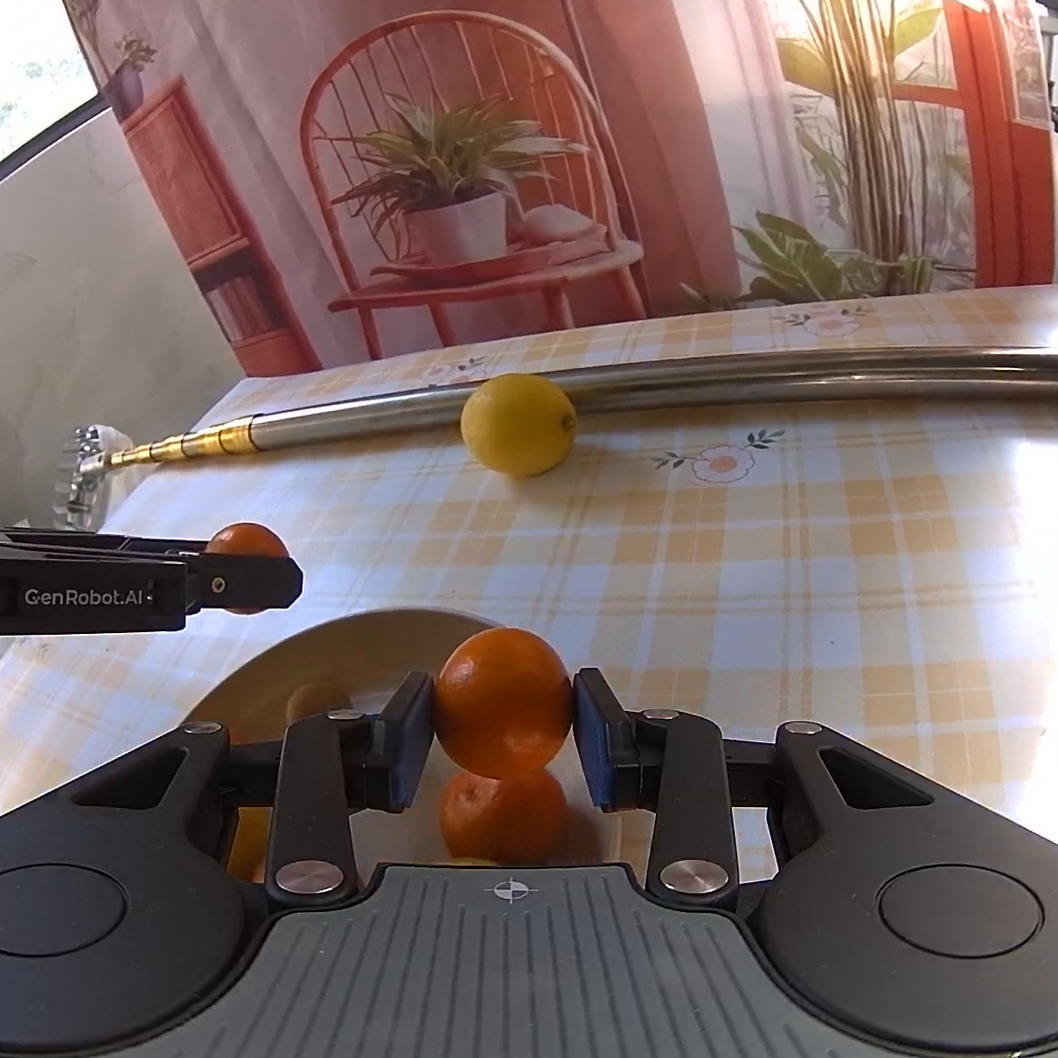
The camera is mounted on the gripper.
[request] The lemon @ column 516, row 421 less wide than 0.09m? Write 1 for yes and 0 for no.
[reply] 1
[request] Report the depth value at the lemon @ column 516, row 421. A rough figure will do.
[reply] 13in
